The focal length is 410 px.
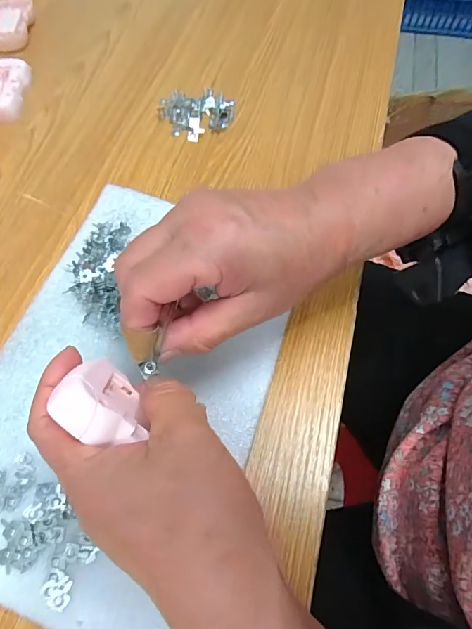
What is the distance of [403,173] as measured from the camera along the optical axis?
0.784ft

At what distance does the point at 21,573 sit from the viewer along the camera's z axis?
208 millimetres

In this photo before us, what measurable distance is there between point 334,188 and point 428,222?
0.195 ft

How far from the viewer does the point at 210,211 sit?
19.1 centimetres

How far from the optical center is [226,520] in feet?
0.478

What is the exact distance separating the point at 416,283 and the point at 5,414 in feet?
0.934

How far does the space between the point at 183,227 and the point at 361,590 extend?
0.383 m

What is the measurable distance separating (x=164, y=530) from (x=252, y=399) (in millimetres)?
134

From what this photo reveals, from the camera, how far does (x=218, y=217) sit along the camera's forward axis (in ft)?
0.622

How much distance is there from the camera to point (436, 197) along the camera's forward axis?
240 mm

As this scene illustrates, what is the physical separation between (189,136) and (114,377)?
0.296 meters

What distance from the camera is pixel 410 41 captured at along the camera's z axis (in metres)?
1.957

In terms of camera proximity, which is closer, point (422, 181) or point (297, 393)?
point (422, 181)

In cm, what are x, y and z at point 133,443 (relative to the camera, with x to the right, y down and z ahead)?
(-4.7, 5.9, 18.0)

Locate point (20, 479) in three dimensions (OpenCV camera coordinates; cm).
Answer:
(-13.2, 10.2, 23.5)

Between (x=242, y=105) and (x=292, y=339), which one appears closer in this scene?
(x=292, y=339)

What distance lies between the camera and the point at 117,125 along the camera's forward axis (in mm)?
437

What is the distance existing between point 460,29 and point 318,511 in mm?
2440

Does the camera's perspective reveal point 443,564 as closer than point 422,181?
No

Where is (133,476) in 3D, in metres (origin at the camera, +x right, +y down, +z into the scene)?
(-0.041, 0.064, 0.154)

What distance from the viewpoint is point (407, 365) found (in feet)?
1.904

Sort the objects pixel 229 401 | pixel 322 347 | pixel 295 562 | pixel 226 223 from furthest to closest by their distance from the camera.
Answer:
pixel 322 347 > pixel 229 401 > pixel 295 562 > pixel 226 223

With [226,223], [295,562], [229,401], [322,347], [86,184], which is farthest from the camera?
[86,184]
